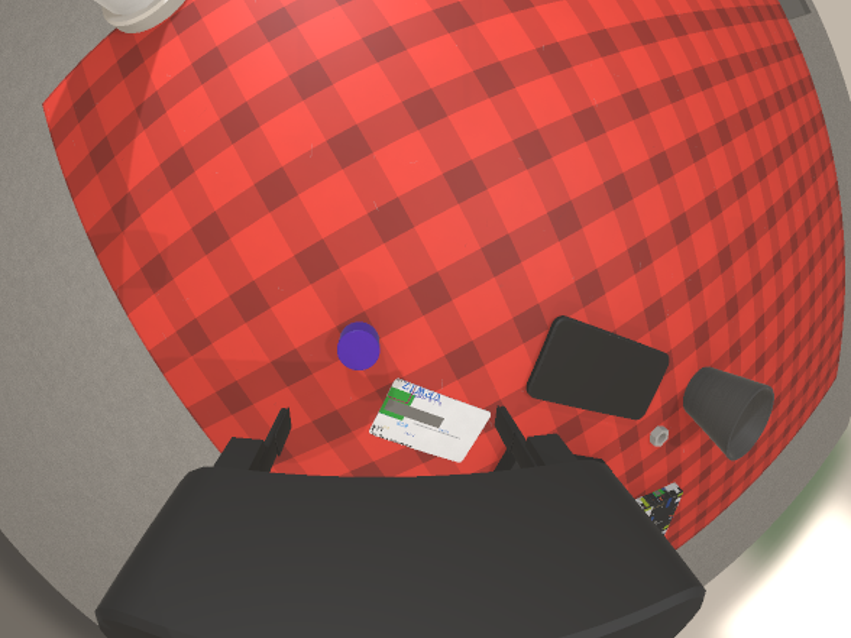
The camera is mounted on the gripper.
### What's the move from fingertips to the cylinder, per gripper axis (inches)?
left: 0.8, up: 0.5 and forward: 3.0

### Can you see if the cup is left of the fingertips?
No.

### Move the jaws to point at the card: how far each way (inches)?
right: 1.2 and down: 2.4

